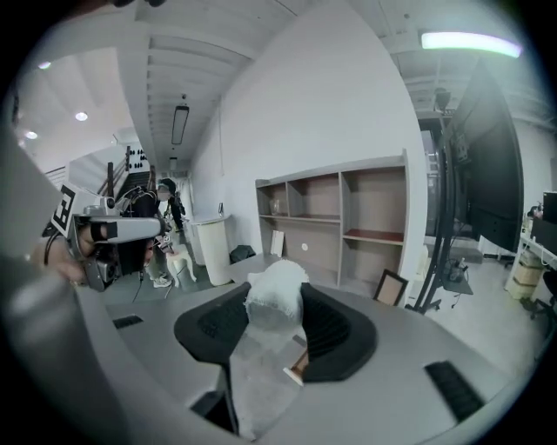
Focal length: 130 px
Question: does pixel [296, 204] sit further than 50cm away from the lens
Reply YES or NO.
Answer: YES

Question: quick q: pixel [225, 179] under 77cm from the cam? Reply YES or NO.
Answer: NO

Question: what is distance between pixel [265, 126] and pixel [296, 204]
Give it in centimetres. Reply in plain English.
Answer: Taking depth into account, pixel [265, 126] and pixel [296, 204] are 75.4cm apart.

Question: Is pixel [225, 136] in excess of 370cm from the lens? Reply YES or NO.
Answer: NO

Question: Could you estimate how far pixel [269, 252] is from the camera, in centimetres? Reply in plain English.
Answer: Pixel [269, 252] is at a depth of 110.2cm.

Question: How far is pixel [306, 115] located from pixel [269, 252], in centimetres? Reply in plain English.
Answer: The distance of pixel [306, 115] from pixel [269, 252] is about 106.0cm.

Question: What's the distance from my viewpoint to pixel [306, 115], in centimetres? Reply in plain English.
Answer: The camera is separated from pixel [306, 115] by 69.4cm.

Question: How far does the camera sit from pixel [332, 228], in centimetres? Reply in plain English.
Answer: The camera sees pixel [332, 228] at a depth of 72.1cm.

